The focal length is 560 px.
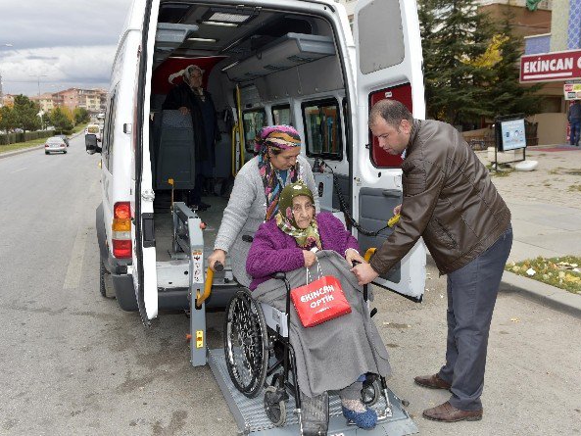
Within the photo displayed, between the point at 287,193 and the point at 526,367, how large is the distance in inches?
96.8

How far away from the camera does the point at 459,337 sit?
3630mm

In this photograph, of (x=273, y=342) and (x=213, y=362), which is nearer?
(x=273, y=342)

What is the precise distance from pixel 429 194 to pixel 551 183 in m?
11.9

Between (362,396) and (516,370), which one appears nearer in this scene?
(362,396)

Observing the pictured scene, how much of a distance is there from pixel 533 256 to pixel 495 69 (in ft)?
70.9

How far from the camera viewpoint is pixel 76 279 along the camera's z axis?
7.01 meters

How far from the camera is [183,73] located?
7.63 meters

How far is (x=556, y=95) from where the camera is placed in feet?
93.9

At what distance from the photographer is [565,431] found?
3.54 meters

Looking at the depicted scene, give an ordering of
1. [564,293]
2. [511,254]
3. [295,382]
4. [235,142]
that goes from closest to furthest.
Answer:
[295,382], [564,293], [511,254], [235,142]

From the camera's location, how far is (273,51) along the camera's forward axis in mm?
6607

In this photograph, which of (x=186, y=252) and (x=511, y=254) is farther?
(x=511, y=254)

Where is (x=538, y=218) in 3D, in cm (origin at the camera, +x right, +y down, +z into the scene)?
(434, 2, 985)

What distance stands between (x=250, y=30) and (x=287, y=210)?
13.6 feet

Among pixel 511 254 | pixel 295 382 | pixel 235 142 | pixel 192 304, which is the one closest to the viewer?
pixel 295 382

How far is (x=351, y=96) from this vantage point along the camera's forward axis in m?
4.71

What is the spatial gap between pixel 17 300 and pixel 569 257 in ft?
22.0

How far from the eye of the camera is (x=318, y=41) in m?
5.44

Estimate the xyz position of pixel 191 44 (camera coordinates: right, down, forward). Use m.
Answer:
(-1.43, -2.50, 8.16)

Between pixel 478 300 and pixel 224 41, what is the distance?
574 centimetres

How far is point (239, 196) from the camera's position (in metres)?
4.12

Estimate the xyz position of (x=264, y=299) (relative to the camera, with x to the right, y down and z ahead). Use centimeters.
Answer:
(-17, 52, 360)
